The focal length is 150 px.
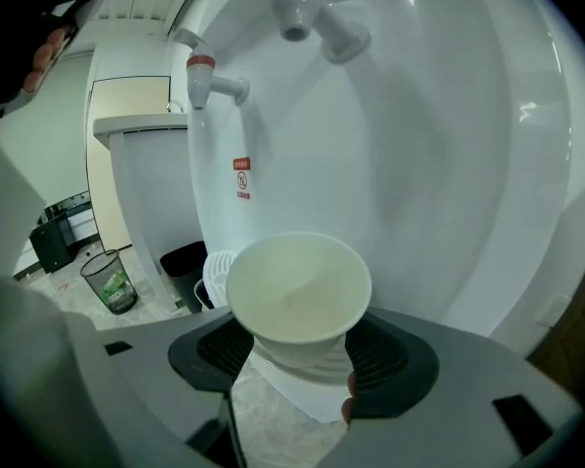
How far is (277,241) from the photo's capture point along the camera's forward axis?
0.263 ft

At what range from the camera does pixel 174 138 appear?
0.421m

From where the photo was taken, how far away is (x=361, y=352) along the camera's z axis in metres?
0.064

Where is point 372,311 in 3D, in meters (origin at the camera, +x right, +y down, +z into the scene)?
(0.041, 0.040, 0.068)

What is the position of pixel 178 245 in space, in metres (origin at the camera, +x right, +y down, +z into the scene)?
(-0.495, 0.052, 0.578)

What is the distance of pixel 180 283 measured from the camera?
40.1cm

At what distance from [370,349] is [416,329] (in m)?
0.023

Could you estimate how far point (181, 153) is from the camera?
1.525 ft

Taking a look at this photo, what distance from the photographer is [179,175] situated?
49.4cm

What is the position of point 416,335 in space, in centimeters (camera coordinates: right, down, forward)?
(5.0, 4.2, 4.6)

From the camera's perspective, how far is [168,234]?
1.744 feet

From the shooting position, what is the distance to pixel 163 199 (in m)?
0.477

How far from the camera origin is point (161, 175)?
44.0cm
